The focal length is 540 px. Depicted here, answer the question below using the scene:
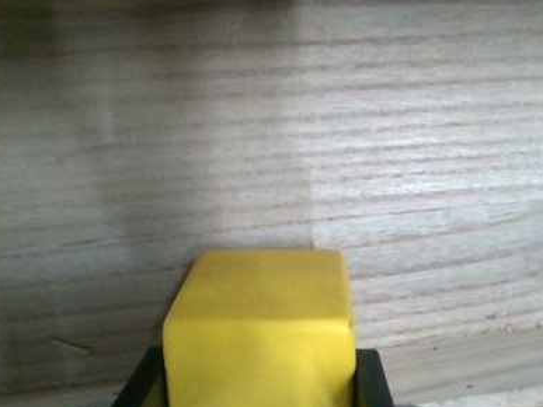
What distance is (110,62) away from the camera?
0.19 meters

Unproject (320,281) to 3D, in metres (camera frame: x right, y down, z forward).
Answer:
(0.015, 0.023, 0.161)

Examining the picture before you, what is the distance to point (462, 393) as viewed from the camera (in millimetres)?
186

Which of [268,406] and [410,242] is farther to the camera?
[410,242]

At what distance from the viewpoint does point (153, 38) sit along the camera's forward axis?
18.5cm

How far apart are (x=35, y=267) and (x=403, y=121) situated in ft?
0.47

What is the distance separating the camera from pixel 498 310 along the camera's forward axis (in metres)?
0.22

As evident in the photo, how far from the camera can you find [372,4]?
18.7 centimetres

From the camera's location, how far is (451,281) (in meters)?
0.21

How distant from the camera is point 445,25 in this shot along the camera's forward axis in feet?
0.62

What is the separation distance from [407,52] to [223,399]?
0.429 ft

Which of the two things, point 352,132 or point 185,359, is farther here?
point 352,132

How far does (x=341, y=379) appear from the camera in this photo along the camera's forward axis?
0.459 ft

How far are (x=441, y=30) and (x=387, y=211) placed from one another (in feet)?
0.23

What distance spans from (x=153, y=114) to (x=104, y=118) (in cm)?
1.7

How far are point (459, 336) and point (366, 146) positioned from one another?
88mm

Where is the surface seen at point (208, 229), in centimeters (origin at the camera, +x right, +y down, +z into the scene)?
(-2.3, 0.9, 20.1)

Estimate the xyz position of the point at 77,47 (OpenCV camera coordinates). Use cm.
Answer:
(-6.5, -5.3, 18.4)

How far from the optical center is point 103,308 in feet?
0.67

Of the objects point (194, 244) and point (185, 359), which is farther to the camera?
point (194, 244)

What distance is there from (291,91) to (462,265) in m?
0.10
